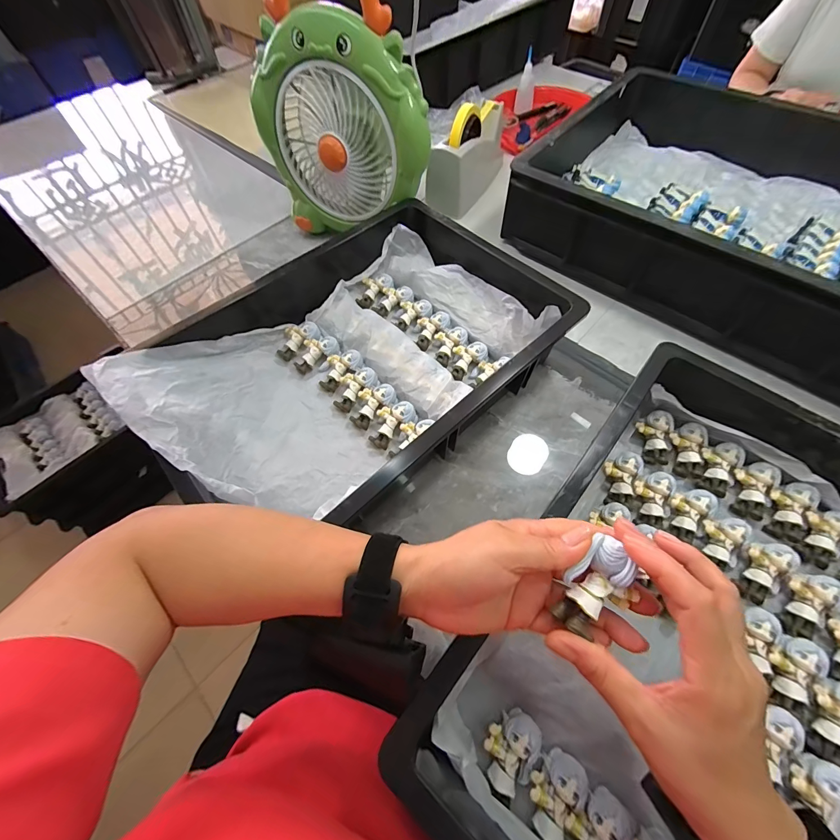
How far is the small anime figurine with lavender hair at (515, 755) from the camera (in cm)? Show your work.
Endpoints: (528, 714), (492, 792)
Real span ≈ 6.6 cm
Span in the image = sqrt((528 - 492)^2 + (792 - 714)^2) = 86 px
Focal length ≈ 360 px
Distance = focal length * real span / span in the image = 360 * 6.6 / 86 = 27.6 cm
